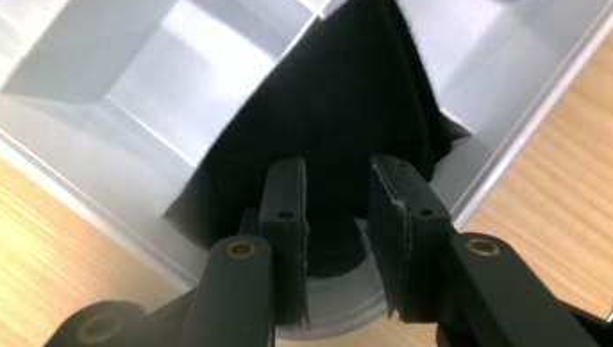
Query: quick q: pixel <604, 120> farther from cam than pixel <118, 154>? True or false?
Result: True
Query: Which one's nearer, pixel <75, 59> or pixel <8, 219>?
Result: Pixel <75, 59>
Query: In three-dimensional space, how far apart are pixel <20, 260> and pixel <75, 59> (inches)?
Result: 3.9 inches
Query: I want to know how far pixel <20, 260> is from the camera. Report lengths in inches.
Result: 6.8 inches
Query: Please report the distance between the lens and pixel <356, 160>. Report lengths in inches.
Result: 4.7 inches
